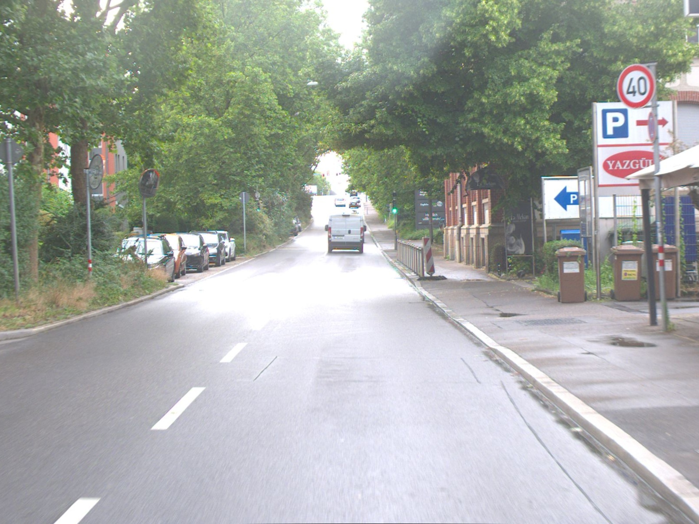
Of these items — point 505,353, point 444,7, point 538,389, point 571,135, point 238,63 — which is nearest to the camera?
point 538,389

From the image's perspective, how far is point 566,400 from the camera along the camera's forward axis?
13.2m

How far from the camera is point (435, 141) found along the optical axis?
40613 millimetres

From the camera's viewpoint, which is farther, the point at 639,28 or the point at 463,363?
the point at 639,28

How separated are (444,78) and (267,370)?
2406 centimetres

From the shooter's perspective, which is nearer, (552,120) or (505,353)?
(505,353)

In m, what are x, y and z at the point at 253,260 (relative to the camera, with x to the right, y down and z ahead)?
(-4.22, -0.07, 65.56)

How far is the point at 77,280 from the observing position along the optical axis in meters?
30.8

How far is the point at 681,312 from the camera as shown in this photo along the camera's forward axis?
2428cm

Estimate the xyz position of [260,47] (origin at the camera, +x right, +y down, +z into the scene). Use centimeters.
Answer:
(-473, -1128, 7917)

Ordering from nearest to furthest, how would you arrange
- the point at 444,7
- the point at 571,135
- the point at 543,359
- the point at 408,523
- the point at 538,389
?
the point at 408,523 → the point at 538,389 → the point at 543,359 → the point at 571,135 → the point at 444,7

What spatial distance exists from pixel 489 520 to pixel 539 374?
7.45 metres

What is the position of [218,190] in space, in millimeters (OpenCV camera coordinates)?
(-6674, -3633, 76260)

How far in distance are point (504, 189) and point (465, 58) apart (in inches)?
305

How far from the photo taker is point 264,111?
75.3 metres

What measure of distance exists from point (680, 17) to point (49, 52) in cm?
1711

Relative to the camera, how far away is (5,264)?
87.0 ft

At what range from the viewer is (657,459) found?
9543mm

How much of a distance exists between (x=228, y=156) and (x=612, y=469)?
66180 millimetres

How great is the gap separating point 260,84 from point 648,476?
66.5 metres

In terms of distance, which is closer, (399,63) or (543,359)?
(543,359)

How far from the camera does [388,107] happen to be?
41.0 m

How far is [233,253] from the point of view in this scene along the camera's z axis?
62657mm
